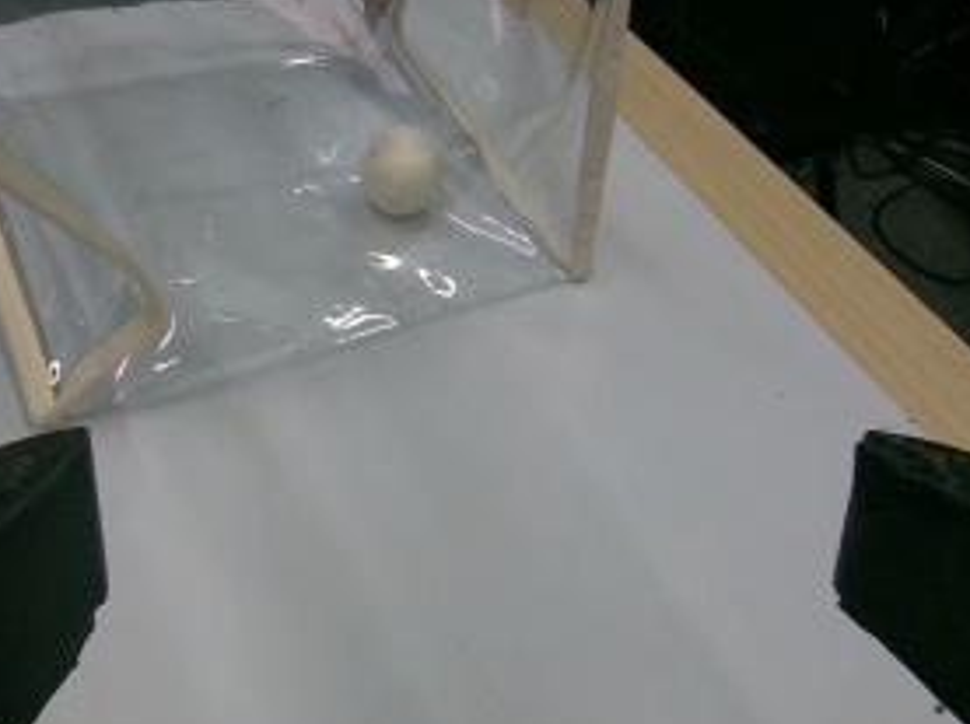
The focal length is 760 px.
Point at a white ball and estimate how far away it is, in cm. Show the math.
Position in the image: (404, 169)
Edge pixels: (402, 127), (402, 215)
Size in the image = 215 - 127 = 88 px
Actual size ~ 3.9 cm
Depth = focal length * actual size / size in the image = 760 * 3.9 / 88 = 33.7 cm
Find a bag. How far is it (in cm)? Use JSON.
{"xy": [274, 173], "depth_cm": 37.4}
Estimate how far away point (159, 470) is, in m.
0.276
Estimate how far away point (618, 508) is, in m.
0.292
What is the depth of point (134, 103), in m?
0.392
